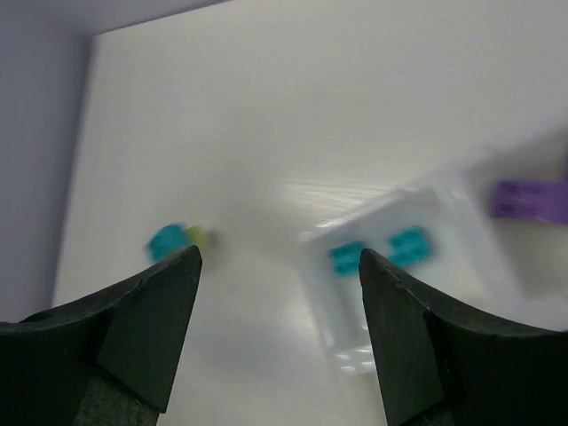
**depth from camera for the spot at pixel (375, 308)
Options: 12.1cm | 5.5cm**
12.1cm

**So how far is the spot at pixel (408, 248) from the spot at pixel (449, 101)?
Options: 29.9cm | 14.6cm | 20.9cm**
14.6cm

**Find the distance between the spot at pixel (408, 248) and the camera.
Options: 32.1cm | 70.4cm**
32.1cm

**Distance of the spot at pixel (449, 101) from the lens?
Options: 116.5cm | 33.1cm | 62.1cm**
33.1cm

